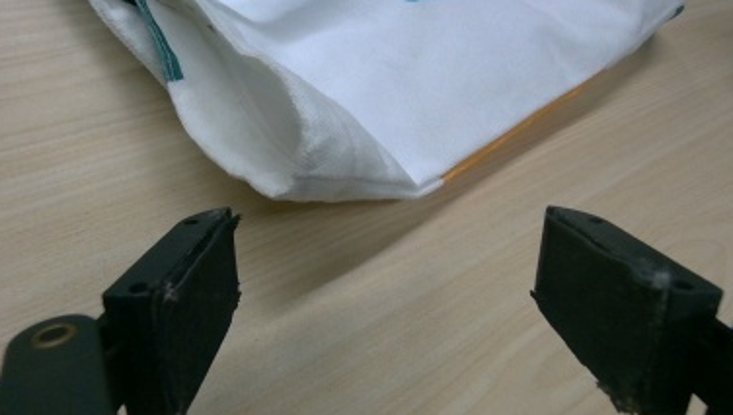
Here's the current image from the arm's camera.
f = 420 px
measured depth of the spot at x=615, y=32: 23.7 centimetres
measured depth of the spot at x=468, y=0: 21.9 centimetres
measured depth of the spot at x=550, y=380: 14.3 centimetres
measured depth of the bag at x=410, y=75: 18.6 centimetres
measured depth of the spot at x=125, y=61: 17.9 centimetres
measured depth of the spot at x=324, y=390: 12.4 centimetres
